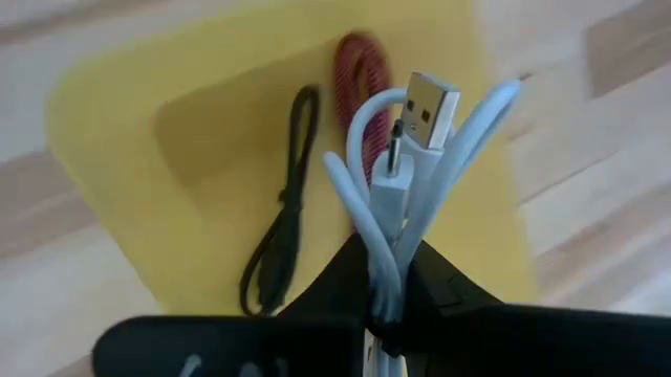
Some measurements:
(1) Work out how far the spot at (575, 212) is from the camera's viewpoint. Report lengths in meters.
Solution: About 0.236 m from the camera.
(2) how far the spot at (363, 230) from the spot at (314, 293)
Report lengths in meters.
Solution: 0.018 m or so.
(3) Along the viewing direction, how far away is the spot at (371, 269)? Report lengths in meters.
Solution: The spot at (371, 269) sits about 0.079 m away.
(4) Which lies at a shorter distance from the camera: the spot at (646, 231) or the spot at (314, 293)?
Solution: It looks like the spot at (314, 293) is nearer.
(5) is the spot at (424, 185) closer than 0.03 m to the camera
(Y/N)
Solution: N
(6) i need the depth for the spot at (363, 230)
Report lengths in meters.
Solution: That's 0.077 m.
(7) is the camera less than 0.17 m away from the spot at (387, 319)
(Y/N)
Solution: Y
